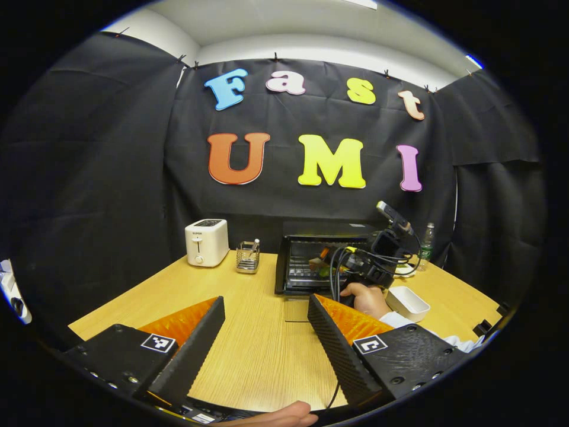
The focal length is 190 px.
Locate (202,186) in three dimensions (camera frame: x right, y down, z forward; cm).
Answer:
(-41.3, -15.8, 88.6)

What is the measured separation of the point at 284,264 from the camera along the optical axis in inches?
18.50

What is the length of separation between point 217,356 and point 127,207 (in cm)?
77.1

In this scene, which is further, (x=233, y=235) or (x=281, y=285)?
(x=233, y=235)

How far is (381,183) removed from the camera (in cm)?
88.7

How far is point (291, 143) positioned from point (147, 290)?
931mm

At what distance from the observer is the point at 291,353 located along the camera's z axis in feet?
0.847

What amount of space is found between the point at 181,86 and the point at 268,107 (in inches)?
24.01

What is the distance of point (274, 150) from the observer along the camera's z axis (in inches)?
35.39

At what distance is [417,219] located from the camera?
898mm

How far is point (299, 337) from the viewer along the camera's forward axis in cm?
30.9

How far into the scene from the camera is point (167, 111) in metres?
0.734

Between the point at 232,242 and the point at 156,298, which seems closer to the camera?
the point at 156,298

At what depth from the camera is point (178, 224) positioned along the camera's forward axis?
0.913 metres

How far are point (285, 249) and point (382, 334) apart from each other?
39.7 cm

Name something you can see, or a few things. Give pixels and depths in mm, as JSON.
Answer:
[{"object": "table", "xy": [261, 350], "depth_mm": 262}]

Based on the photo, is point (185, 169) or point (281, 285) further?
point (185, 169)

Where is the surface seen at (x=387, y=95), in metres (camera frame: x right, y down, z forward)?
(0.700, -0.872, 0.867)
